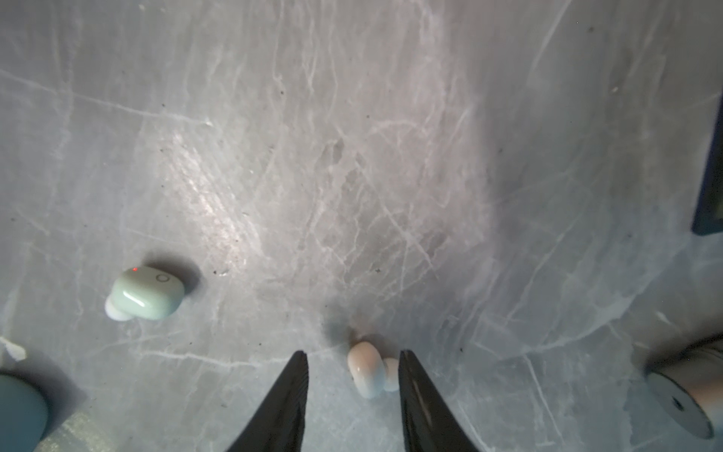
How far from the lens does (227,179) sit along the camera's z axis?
8.9 centimetres

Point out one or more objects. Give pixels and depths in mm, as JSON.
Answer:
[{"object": "white earbud", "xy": [366, 373], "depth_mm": 103}, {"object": "bench", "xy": [352, 156], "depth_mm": 89}, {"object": "mint earbud", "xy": [144, 293], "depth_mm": 87}]

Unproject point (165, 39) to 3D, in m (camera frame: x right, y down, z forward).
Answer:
(-0.057, -0.050, 0.076)

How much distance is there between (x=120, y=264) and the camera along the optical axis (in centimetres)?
9.7

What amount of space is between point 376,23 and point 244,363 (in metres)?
0.135

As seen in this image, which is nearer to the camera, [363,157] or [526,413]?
[363,157]

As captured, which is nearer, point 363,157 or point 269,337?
point 363,157

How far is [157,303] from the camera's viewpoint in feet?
0.290

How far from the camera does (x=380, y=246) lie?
0.327ft

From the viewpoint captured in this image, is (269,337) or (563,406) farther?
(563,406)

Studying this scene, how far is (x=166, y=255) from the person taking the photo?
0.097 meters

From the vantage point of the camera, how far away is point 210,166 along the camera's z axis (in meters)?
0.088

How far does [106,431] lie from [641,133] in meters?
0.258

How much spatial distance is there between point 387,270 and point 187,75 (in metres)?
0.093

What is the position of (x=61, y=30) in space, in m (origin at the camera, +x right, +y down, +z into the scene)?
(-0.086, -0.052, 0.074)

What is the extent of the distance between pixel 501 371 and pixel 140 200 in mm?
168

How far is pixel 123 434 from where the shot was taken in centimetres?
12.3

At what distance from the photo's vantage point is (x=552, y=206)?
0.098 m
